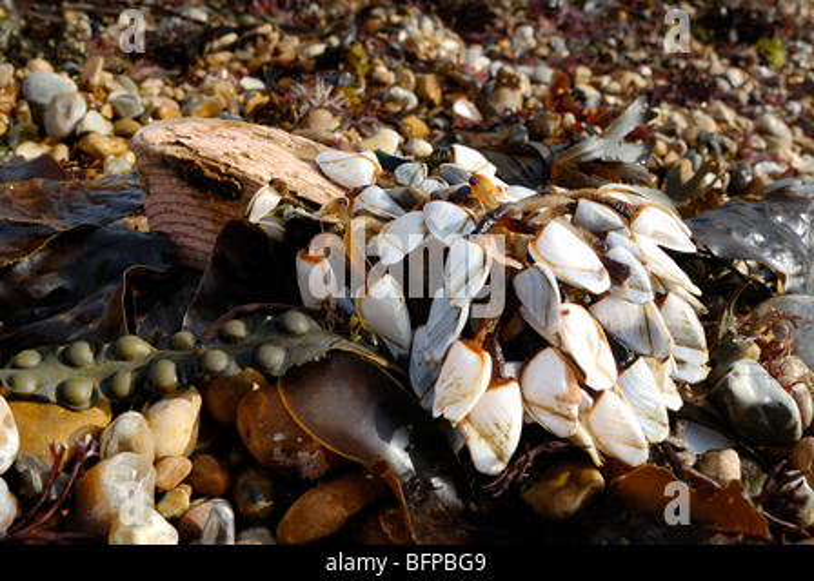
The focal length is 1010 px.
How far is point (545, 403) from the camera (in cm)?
40.2
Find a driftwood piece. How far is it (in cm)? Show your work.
Position in the image: (218, 177)
Edges: (144, 189), (324, 147)
Apparent span = sqrt((324 - 144)^2 + (189 - 147)^2) = 185 px
Actual span ≈ 9.3 cm
Depth = focal length * actual span / apparent span = 1010 * 9.3 / 185 = 50.8 cm
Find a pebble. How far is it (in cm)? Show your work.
Position in the image: (280, 438)
Edges: (240, 402), (322, 476)
Apparent span = sqrt((322 - 240)^2 + (476 - 402)^2) = 110 px
Actual span ≈ 4.6 cm
Depth = focal length * actual span / apparent span = 1010 * 4.6 / 110 = 42.2 cm
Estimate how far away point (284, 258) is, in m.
0.479
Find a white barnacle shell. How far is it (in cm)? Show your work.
Position in the image: (495, 427)
Edges: (482, 472), (506, 380)
Apparent span = sqrt((506 - 482)^2 + (472 - 380)^2) = 95 px
Actual span ≈ 3.8 cm
Depth = focal length * actual span / apparent span = 1010 * 3.8 / 95 = 40.4 cm
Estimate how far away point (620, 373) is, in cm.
42.2
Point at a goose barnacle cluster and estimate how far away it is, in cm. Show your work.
Position in the image: (507, 295)
Edges: (318, 215), (700, 378)
Apparent span = sqrt((700 - 318)^2 + (378 - 215)^2) = 415 px
Actual span ≈ 17.2 cm
Depth = focal length * actual span / apparent span = 1010 * 17.2 / 415 = 41.9 cm
